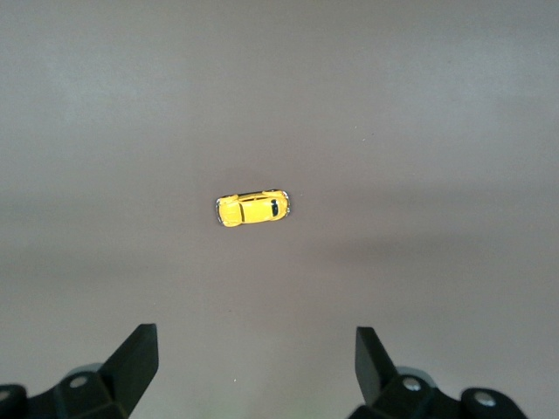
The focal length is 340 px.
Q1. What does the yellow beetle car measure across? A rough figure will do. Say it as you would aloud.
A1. four centimetres

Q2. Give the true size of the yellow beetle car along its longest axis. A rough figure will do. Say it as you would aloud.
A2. eleven centimetres

